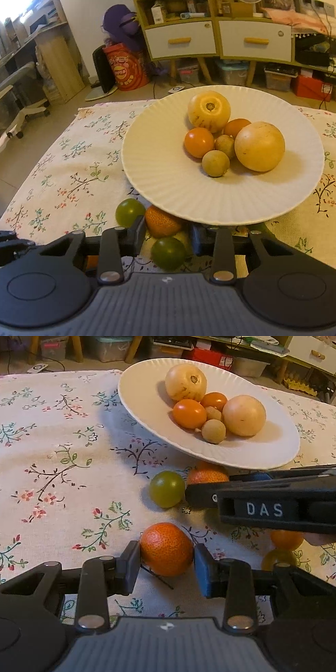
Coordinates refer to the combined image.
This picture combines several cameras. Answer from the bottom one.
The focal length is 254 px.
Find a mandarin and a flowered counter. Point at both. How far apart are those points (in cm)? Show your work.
Mandarin: pixel (166, 548), depth ≈ 14.6 cm
Flowered counter: pixel (4, 468), depth ≈ 19.0 cm
Gap in the image plane ≈ 15.1 cm
Depth gap = 19.0 - 14.6 = 4.4 cm
Distance = √(gap in the image plane² + depth gap²) = √(15.1² + 4.4²) = 15.7 cm
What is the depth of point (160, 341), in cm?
97.6
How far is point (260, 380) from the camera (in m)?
1.25
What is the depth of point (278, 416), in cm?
28.6
